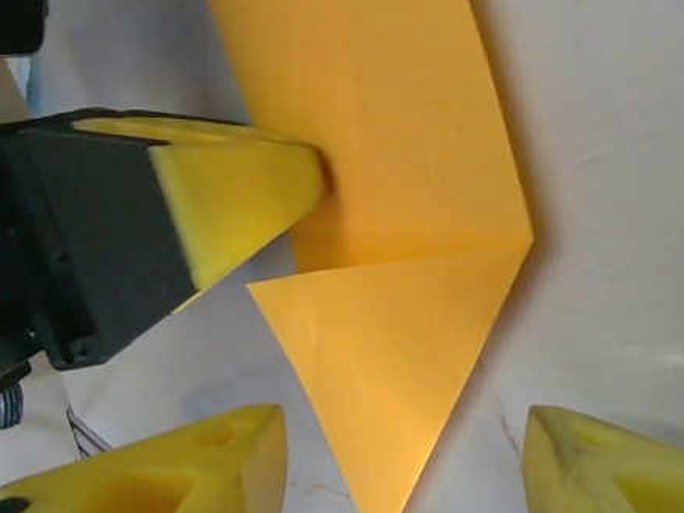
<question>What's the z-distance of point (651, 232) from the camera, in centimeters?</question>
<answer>9.5 centimeters</answer>
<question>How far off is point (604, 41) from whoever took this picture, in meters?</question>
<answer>0.091 meters</answer>
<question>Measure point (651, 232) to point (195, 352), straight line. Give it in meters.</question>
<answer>0.248 meters</answer>
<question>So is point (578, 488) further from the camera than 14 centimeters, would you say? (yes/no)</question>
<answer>No</answer>
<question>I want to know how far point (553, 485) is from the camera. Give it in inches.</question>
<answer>3.1 inches</answer>
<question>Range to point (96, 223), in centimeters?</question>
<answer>15.1 centimeters</answer>
